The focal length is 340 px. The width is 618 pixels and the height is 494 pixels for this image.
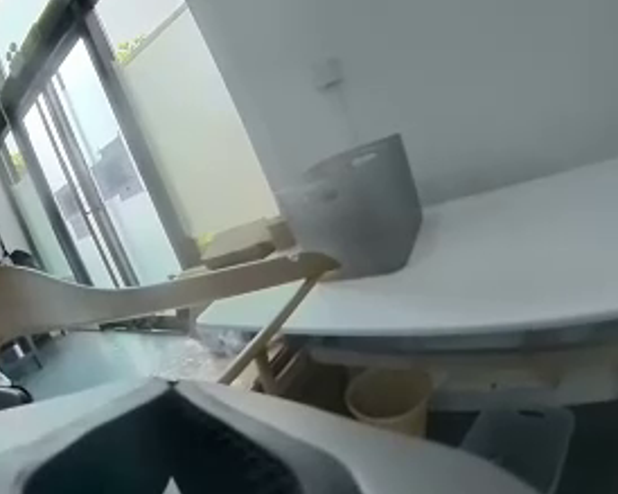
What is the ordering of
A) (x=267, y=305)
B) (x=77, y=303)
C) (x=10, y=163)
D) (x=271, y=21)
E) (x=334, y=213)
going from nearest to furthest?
(x=77, y=303)
(x=334, y=213)
(x=267, y=305)
(x=271, y=21)
(x=10, y=163)

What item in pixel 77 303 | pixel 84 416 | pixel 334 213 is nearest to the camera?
pixel 84 416

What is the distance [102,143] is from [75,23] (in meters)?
0.908

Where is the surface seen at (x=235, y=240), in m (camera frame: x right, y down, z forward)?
(-0.287, -0.025, 1.354)

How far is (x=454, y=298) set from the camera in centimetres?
60.3

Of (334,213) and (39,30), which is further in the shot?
(39,30)

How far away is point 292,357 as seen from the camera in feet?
3.692

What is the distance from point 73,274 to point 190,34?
8.642 feet

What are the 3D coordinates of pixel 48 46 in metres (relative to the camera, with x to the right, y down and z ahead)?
(-1.858, -1.568, 1.785)

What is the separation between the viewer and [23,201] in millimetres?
2866

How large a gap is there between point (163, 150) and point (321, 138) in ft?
3.879

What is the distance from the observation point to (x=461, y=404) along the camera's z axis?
3.978ft

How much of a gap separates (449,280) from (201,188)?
160.9cm

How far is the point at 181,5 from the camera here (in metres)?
1.492

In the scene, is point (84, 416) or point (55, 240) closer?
point (84, 416)

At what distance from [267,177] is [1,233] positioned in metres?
3.552

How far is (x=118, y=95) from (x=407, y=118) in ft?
5.736

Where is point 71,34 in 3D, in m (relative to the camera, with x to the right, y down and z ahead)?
(-1.596, -1.569, 1.749)

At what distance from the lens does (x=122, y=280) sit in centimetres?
256.1

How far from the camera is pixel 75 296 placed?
15.3 centimetres

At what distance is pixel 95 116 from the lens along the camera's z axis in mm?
1997

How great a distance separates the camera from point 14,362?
2360 millimetres
